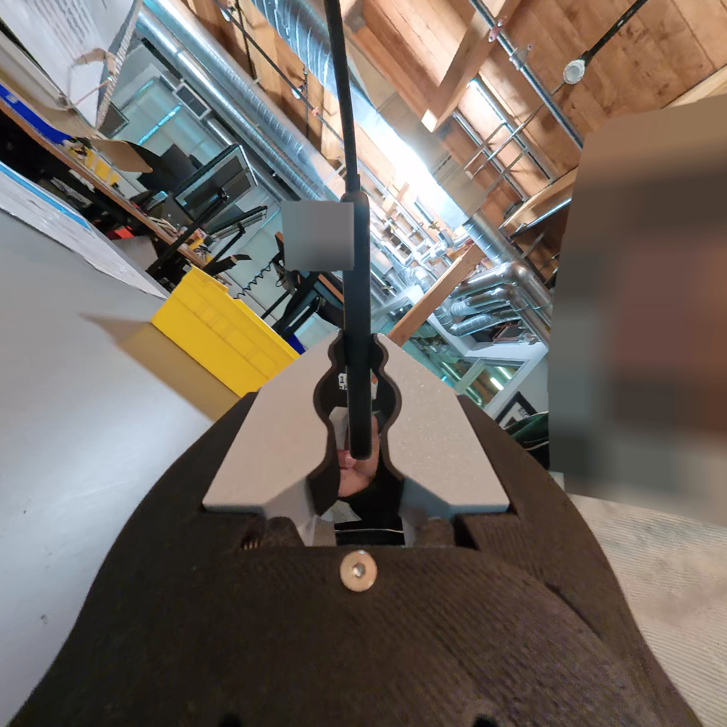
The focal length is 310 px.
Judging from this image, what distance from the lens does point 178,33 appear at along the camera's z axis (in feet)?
14.28

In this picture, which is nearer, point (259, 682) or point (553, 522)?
point (259, 682)

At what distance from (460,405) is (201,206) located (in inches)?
58.04

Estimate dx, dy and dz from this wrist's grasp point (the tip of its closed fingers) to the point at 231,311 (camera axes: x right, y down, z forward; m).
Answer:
(-0.192, -0.061, 0.293)

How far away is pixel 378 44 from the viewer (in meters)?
2.97

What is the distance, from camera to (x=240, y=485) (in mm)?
68

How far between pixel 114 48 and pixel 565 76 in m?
2.72

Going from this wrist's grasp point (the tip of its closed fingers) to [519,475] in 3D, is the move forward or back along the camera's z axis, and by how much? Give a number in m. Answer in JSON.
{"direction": "back", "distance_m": 0.082}

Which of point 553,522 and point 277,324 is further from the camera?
point 277,324

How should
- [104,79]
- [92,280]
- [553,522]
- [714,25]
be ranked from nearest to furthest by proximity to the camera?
[553,522], [104,79], [92,280], [714,25]

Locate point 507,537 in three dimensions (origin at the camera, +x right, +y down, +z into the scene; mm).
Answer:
(28, 33, 59)

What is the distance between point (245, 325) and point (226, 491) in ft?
1.38

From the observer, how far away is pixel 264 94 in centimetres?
437.0

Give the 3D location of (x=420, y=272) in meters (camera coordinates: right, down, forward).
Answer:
(0.826, -1.320, 4.422)

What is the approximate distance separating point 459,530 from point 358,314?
85 millimetres

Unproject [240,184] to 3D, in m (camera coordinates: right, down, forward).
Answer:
(-0.520, -0.757, 1.288)

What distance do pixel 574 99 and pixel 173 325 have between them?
3134mm

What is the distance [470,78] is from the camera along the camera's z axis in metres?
2.48

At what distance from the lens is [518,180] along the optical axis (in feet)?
9.93

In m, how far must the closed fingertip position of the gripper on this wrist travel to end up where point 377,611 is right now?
0.12

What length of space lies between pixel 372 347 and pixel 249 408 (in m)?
0.06

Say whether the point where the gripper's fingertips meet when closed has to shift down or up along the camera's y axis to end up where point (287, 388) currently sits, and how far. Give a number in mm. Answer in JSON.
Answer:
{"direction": "down", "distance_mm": 22}

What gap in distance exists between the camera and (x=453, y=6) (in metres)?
2.31

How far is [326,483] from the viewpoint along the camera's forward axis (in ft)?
0.24

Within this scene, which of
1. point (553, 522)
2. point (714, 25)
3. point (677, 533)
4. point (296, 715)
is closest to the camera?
point (296, 715)

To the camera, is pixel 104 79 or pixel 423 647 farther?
pixel 104 79

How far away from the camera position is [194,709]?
0.04m
